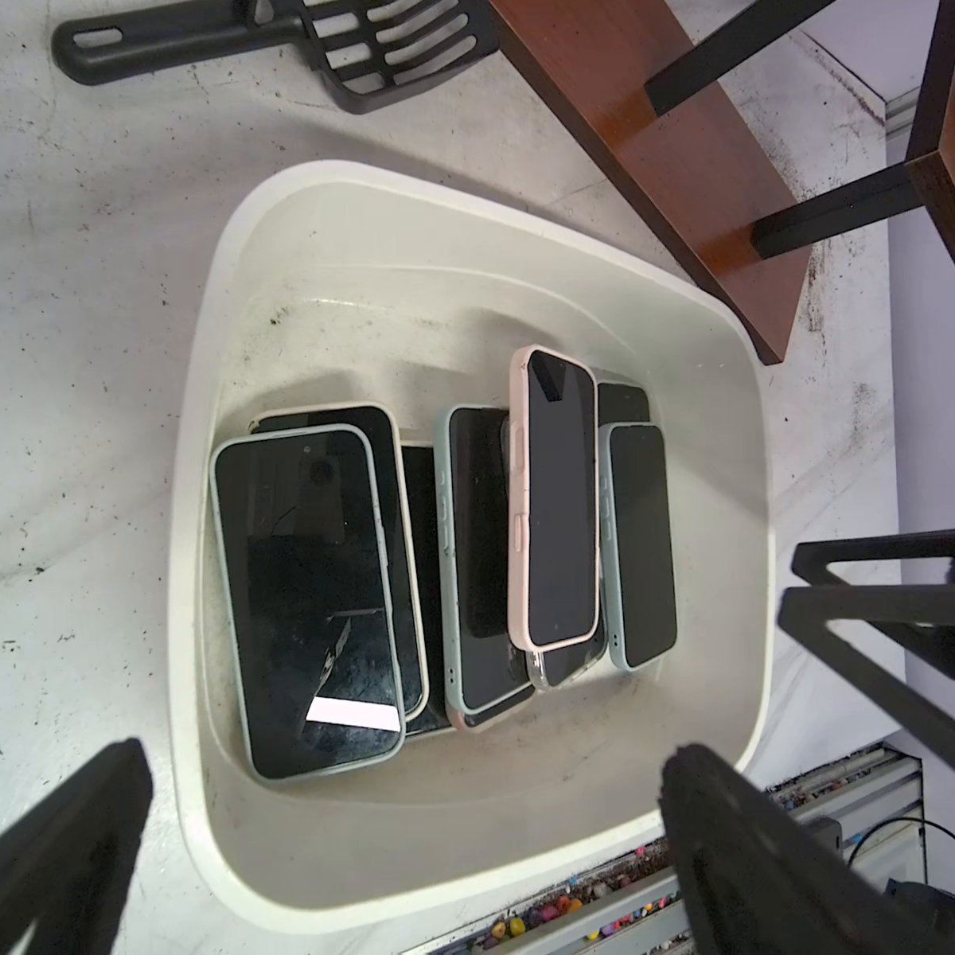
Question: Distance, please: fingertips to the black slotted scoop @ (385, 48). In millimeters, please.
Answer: 355 mm.

